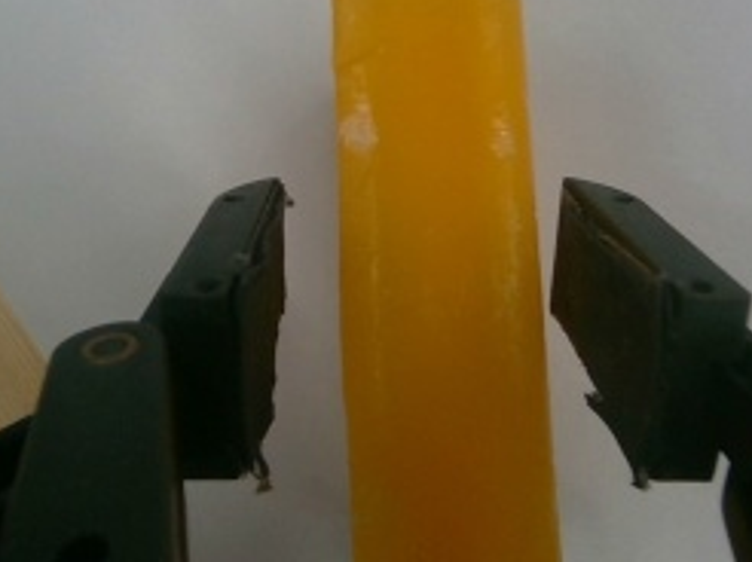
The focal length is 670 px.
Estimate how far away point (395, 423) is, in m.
0.092
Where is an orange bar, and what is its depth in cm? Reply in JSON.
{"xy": [441, 300], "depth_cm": 9.2}
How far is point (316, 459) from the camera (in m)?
0.157
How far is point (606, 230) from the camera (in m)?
0.088
